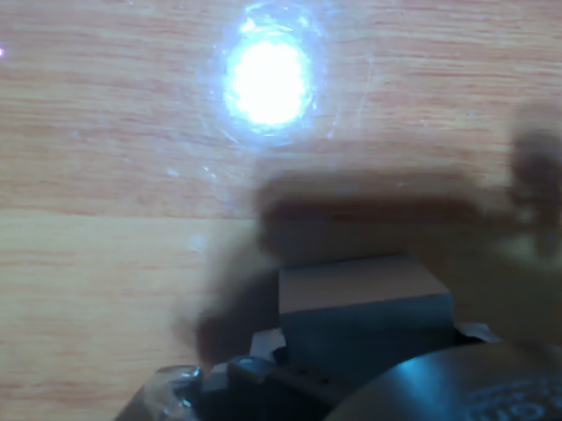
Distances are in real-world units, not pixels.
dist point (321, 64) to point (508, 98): 8.4 centimetres
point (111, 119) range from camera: 23.8 centimetres
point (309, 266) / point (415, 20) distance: 11.7 centimetres
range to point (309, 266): 24.6 centimetres
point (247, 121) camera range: 23.9 centimetres
